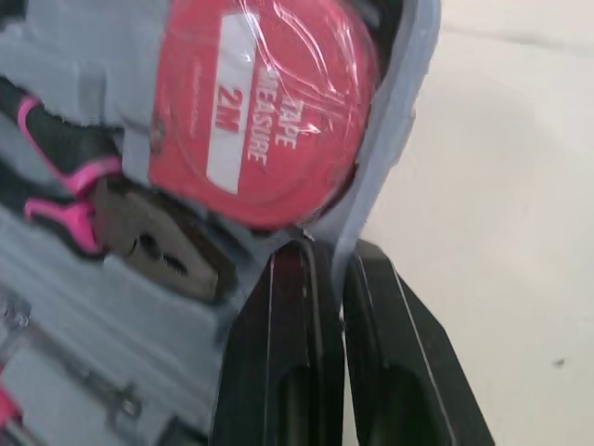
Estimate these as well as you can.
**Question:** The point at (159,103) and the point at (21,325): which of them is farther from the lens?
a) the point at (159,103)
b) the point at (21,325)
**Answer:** b) the point at (21,325)

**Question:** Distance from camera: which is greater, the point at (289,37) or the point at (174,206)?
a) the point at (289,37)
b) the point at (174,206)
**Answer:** b) the point at (174,206)

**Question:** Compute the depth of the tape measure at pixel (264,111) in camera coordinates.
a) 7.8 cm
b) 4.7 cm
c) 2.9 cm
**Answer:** a) 7.8 cm

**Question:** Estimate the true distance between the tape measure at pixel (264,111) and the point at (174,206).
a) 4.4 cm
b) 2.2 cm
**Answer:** a) 4.4 cm

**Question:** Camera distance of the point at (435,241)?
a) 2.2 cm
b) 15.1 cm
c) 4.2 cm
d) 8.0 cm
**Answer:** b) 15.1 cm

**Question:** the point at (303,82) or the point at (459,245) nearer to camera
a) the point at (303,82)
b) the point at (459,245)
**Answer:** a) the point at (303,82)

